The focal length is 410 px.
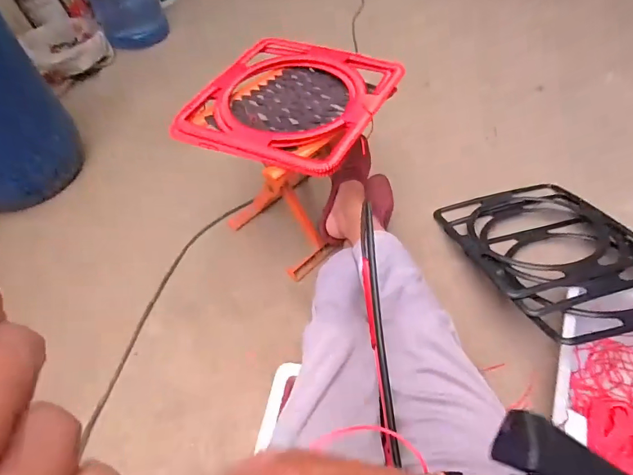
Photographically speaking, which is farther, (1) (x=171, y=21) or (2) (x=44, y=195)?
(1) (x=171, y=21)

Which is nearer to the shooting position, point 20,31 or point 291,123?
point 291,123

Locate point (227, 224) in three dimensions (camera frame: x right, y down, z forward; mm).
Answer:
(-228, -34, 1036)

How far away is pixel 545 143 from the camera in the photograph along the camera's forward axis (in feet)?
3.754

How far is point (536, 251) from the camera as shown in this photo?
883mm

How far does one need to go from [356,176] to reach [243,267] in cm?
32.2

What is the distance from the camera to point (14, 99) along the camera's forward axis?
0.954 meters

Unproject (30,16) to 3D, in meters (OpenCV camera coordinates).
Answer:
(-1.153, -0.893, 1.631)

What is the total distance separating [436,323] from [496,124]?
0.934 metres

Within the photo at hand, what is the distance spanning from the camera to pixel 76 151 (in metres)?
1.147

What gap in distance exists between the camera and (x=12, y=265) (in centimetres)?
95.5

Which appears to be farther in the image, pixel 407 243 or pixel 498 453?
pixel 407 243

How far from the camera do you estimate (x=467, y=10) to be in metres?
1.373

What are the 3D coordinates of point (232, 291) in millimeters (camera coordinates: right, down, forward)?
(-181, 117, 873)

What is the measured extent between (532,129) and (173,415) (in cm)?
116.8

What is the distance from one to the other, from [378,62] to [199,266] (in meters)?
0.571

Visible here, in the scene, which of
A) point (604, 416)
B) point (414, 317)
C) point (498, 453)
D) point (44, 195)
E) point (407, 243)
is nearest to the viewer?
point (498, 453)

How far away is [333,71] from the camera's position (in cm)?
82.1

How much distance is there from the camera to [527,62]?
131.5 centimetres

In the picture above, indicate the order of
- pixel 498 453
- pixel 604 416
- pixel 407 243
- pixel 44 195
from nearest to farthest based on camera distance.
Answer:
1. pixel 498 453
2. pixel 604 416
3. pixel 407 243
4. pixel 44 195

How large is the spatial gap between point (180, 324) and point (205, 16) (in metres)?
1.290

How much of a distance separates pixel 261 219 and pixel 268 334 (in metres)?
0.352

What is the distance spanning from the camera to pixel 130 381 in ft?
2.597
